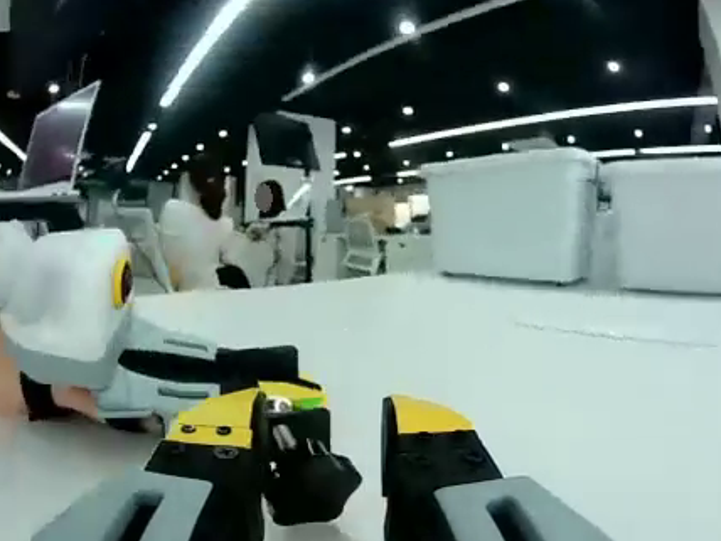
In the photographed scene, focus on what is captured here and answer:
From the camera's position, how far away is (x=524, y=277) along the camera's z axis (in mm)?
707

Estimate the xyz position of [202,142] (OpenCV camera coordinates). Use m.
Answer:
(-2.332, -1.867, 4.652)

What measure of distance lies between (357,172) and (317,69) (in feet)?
5.501

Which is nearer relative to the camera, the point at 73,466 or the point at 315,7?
the point at 73,466

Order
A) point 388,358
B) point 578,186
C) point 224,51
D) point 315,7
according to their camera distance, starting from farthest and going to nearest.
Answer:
1. point 224,51
2. point 315,7
3. point 578,186
4. point 388,358

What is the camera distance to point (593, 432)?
0.544 feet

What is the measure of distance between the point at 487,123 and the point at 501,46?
1.548 meters

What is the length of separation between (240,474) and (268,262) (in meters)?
2.237

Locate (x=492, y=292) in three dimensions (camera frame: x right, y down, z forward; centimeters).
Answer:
(24.8, 4.6, 63.5)

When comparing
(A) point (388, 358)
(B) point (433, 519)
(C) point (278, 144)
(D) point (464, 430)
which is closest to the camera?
(B) point (433, 519)

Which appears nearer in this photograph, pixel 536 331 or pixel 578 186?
pixel 536 331

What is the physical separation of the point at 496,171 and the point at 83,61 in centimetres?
102.3

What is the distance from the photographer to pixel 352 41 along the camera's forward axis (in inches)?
123.96

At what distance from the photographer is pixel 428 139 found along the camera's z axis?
4879mm

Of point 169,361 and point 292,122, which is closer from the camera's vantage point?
point 169,361

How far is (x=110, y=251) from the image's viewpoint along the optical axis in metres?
0.134

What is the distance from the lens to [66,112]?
0.543 metres

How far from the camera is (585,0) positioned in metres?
1.990

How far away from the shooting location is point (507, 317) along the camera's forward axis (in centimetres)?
45.5

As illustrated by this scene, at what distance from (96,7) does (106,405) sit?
79.9 cm

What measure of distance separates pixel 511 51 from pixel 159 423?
165.23 inches

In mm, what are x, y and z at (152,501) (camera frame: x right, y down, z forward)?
(-41, 50, 53)

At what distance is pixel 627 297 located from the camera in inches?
19.42
